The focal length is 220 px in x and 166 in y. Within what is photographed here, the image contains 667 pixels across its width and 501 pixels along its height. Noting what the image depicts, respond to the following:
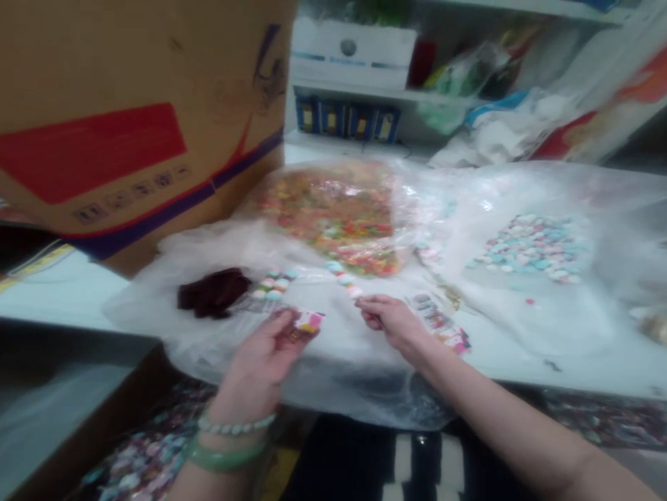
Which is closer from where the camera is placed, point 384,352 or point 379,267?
point 384,352

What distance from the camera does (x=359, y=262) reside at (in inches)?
20.63

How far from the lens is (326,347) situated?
36.9 centimetres

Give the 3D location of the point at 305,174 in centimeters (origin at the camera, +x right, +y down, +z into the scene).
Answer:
(-8.2, -30.6, 69.4)

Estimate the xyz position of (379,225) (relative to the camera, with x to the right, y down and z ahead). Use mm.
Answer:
(136, -96, 631)

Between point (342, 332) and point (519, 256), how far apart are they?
571mm

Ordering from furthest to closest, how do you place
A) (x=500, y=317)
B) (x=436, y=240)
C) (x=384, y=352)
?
(x=436, y=240) → (x=500, y=317) → (x=384, y=352)

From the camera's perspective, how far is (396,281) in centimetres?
50.9

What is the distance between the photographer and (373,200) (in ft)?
2.252

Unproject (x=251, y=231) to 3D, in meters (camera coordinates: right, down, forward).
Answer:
(-0.188, -0.059, 0.539)

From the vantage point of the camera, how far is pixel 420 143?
1155mm

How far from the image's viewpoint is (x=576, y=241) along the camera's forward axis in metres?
0.556

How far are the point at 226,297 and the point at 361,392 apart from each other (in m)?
0.319

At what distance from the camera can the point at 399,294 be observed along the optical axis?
476 millimetres

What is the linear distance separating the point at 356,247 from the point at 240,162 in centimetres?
40.1

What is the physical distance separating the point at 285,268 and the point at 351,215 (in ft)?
0.991

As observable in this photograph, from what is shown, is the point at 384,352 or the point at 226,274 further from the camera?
the point at 226,274

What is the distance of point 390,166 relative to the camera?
713mm

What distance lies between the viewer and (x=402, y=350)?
0.304m

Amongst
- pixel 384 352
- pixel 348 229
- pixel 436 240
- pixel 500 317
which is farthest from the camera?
pixel 348 229

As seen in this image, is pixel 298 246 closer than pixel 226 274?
No

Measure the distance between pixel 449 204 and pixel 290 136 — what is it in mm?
1060

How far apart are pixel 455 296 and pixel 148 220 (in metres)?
0.632
